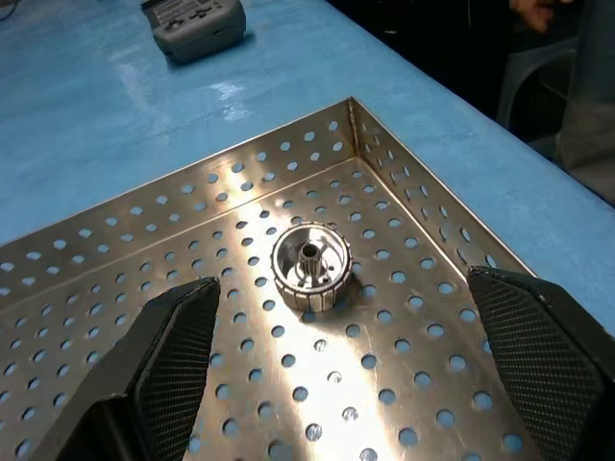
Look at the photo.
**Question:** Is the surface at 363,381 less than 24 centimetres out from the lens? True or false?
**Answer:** true

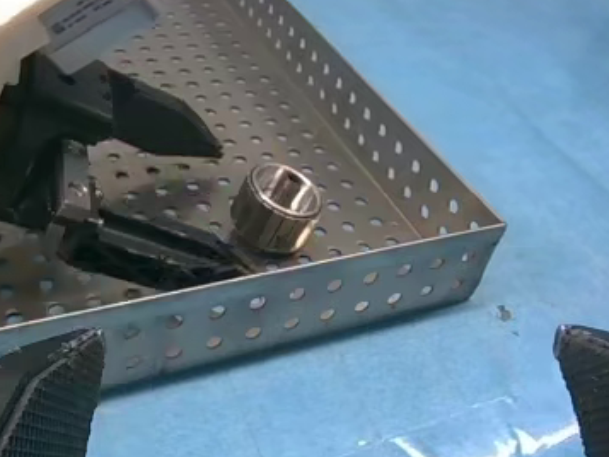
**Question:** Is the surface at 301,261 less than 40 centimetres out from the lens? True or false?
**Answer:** true

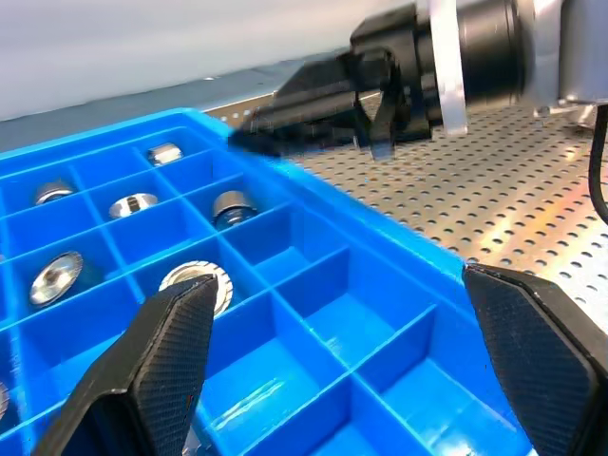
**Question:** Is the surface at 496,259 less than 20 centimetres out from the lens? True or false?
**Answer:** false

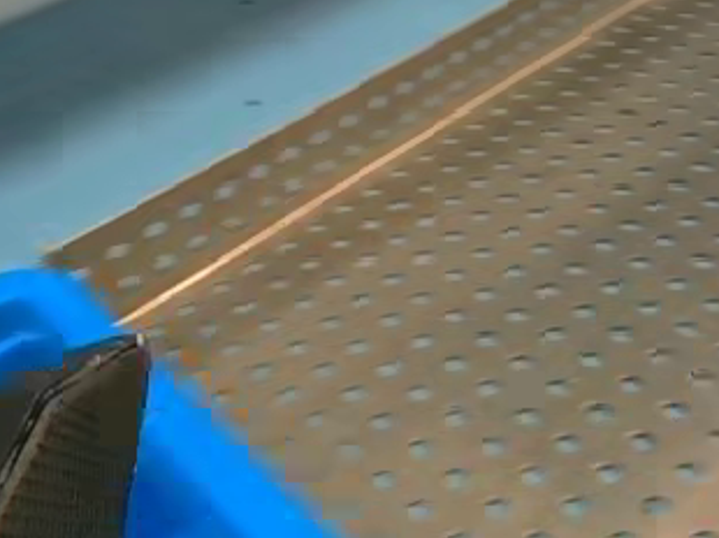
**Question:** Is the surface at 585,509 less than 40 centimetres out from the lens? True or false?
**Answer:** true

